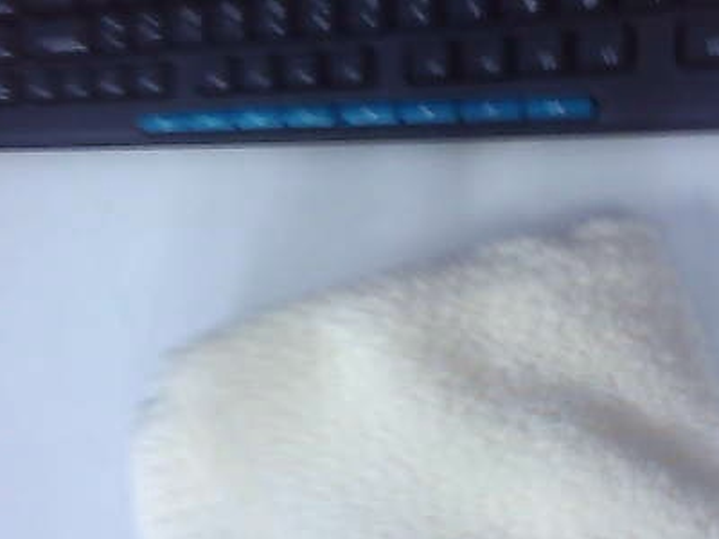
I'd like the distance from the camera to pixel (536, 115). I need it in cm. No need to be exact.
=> 26 cm
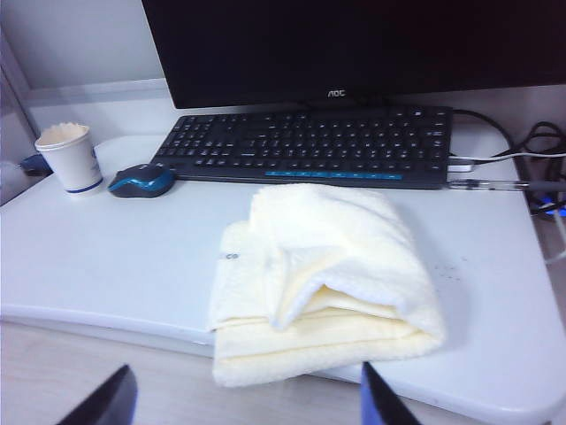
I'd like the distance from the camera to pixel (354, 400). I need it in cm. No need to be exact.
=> 35 cm
